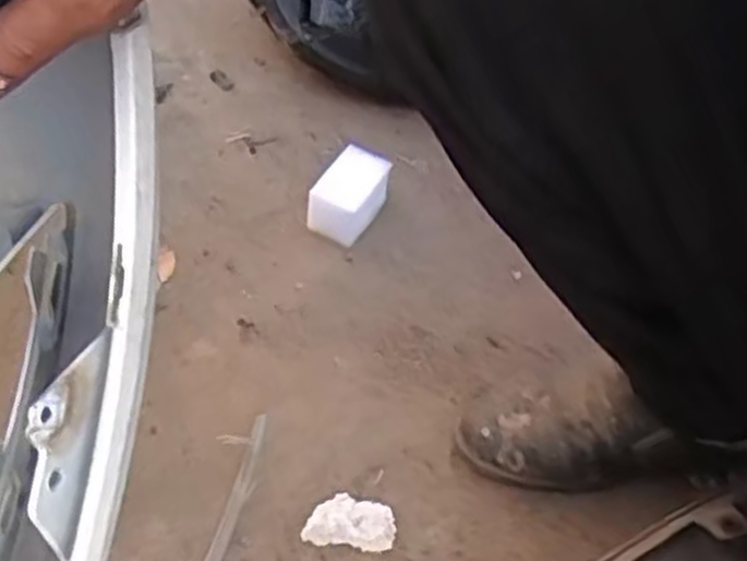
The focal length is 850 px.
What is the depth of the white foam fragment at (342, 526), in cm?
63.1
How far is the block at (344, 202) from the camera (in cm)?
81.2
